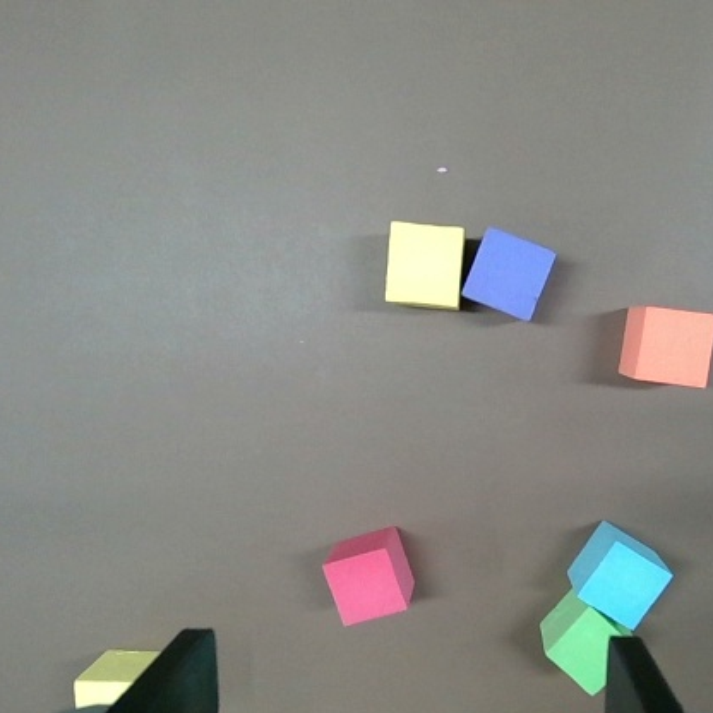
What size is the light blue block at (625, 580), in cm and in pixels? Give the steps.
Real size ~ 7.7 cm
Endpoints: (581, 550), (654, 600)
Size in the image = sqrt((654 - 581)**2 + (600 - 550)**2) = 88 px
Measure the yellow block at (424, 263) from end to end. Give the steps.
Real size ~ 6.4 cm
Endpoints: (421, 305), (427, 225)
Size in the image = sqrt((427 - 421)**2 + (305 - 225)**2) = 80 px
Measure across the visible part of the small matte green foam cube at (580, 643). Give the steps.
Real size ~ 5.9 cm
Endpoints: (562, 668), (601, 614)
Size in the image = sqrt((601 - 562)**2 + (668 - 614)**2) = 67 px
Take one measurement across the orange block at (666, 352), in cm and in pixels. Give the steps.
Real size ~ 6.1 cm
Endpoints: (662, 383), (673, 308)
Size in the image = sqrt((673 - 662)**2 + (383 - 308)**2) = 76 px
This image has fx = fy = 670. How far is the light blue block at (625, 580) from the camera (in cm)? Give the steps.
Depth = focal length * real size / size in the image = 670 * 7.7 / 88 = 58.6 cm
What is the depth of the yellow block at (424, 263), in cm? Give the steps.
Depth = focal length * real size / size in the image = 670 * 6.4 / 80 = 53.6 cm
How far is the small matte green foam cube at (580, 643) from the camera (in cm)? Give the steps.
Depth = focal length * real size / size in the image = 670 * 5.9 / 67 = 59.0 cm
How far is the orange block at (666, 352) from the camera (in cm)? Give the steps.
Depth = focal length * real size / size in the image = 670 * 6.1 / 76 = 53.8 cm
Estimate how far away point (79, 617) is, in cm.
65.2
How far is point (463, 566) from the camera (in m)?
0.63
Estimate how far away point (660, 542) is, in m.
0.62
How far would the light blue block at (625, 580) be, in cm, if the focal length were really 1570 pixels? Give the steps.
Depth = focal length * real size / size in the image = 1570 * 7.7 / 88 = 137.4 cm
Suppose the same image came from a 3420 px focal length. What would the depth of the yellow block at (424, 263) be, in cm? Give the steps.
Depth = focal length * real size / size in the image = 3420 * 6.4 / 80 = 273.6 cm
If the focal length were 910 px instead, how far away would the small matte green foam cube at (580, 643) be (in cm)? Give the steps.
Depth = focal length * real size / size in the image = 910 * 5.9 / 67 = 80.1 cm
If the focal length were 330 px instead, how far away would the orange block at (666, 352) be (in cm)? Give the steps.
Depth = focal length * real size / size in the image = 330 * 6.1 / 76 = 26.5 cm
